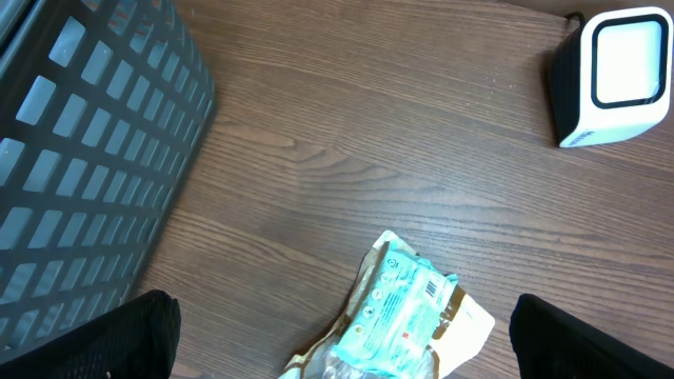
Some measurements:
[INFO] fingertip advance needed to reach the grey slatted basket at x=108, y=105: 16 cm
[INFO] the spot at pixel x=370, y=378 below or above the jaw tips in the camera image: below
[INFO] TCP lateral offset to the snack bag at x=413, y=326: right: 7 cm
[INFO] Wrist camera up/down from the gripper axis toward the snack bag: down
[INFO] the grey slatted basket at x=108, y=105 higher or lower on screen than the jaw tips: higher
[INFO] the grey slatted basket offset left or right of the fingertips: left: 16 cm
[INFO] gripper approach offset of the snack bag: 17 cm
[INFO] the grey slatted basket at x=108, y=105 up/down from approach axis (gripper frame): up: 2 cm
